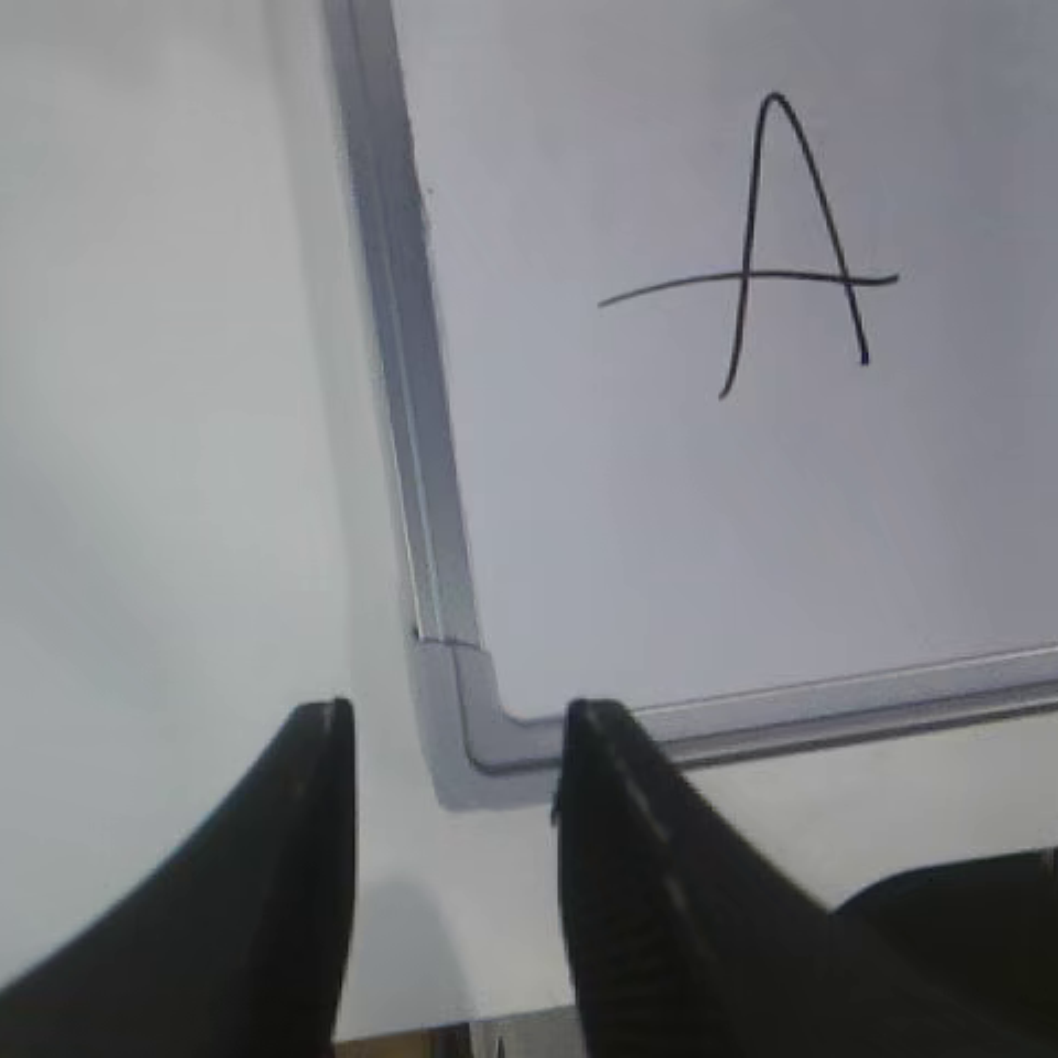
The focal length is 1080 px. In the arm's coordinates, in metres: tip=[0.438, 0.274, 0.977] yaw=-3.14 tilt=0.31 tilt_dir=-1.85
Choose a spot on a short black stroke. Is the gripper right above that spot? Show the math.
Short black stroke: pixel (774, 100)
Going straight down, the gripper lands at: (395, 576)
Gap right in the image ≈ 0.100 m
Gap up in the image ≈ 0.129 m
Image right, in the arm's axes = (cos(yaw), sin(yaw)) = (cos(-3.14), sin(-3.14)) = (-1.000, -0.002)
Image up, in the arm's axes = (-sin(yaw), cos(yaw)) = (0.002, -1.000)
Move = gap right · image right + gap up · image up = 0.100 · (-1.000, -0.002) + 0.129 · (0.002, -1.000) = (-0.100, -0.129) m
Goal = tip + move = (0.438, 0.274) + (-0.100, -0.129) = (0.338, 0.145) m
Distance to move = √((-0.100)² + (-0.129)²) = 0.163 m
Lined up (within 0.02 m)? 0.163 ≥ 0.02, so no
